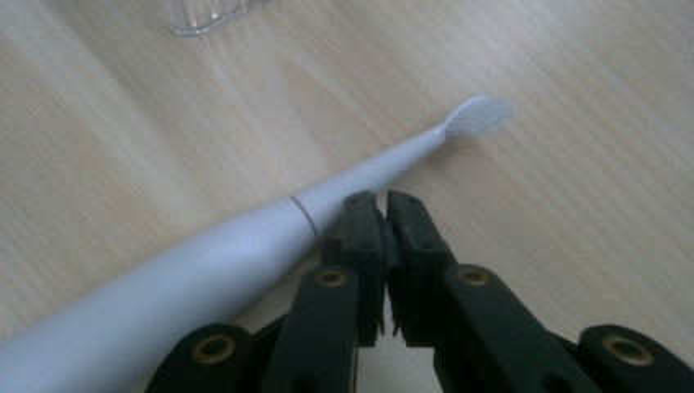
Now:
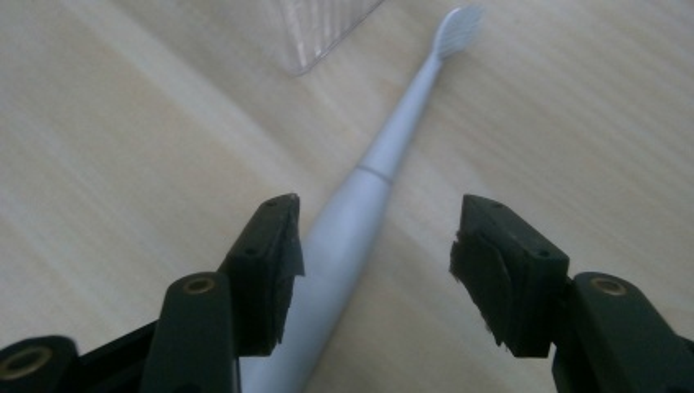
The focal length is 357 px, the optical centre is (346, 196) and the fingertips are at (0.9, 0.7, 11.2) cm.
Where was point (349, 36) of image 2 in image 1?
[259, 8]
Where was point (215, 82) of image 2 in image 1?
[69, 18]
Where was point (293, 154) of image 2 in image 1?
[158, 126]
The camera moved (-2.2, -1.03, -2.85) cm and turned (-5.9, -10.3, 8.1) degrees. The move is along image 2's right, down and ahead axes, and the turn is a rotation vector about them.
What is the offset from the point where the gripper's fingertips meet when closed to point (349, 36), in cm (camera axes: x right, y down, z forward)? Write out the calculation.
In image 1: (259, 8)
Lens distortion: small
Without the rotation = (259, 8) rotated by (5.9, 10.3, -8.1) degrees = (293, -24)
Parallax in y = -24 - 36 = -60 px
Pixels from centre = -24 - 196 = -220 px
Depth = (focal length * move down - pixels from centre * move ahead) / parallax = (357 * (-1.03) - (-220) * (-2.85)) / (-60) = (-367.71 - 627) / (-60) = -994.71 / (-60) = 16.6 cm
Right of the camera = (x - centre x) * depth / focal length = (349 - 346) * 16.6 / 357 = 0.1 cm
Down from the camera = (y - centre y) * depth / focal length = (36 - 196) * 16.6 / 357 = -7.4 cm
Offset = (right, down, depth) - fingertips = (0.1, -7.4, 16.6) - (0.9, 0.7, 11.2) = (-0.8, -8.1, 5.4) cm
Would the fingertips close on that exact spot? no
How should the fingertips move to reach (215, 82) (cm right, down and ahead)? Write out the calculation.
In image 1: (69, 18)
Lens distortion: small
Without the rotation = (69, 18) rotated by (5.9, 10.3, -8.1) degrees = (128, 29)
Parallax in x = 128 - 215 = -87 px
Pixels from centre = 128 - 346 = -218 px
Depth = (focal length * move right - pixels from centre * move ahead) / parallax = (357 * (-2.2) - (-218) * (-2.85)) / (-87) = (-785.4 - 621.3) / (-87) = -1406.7 / (-87) = 16.2 cm
Right of the camera = (x - centre x) * depth / focal length = (215 - 346) * 16.2 / 357 = -5.9 cm
Down from the camera = (y - centre y) * depth / focal length = (82 - 196) * 16.2 / 357 = -5.2 cm
Offset = (right, down, depth) - fingertips = (-5.9, -5.2, 16.2) - (0.9, 0.7, 11.2) = (-6.8, -5.9, 5.0) cm
Would the fingertips close on that exact spot? no
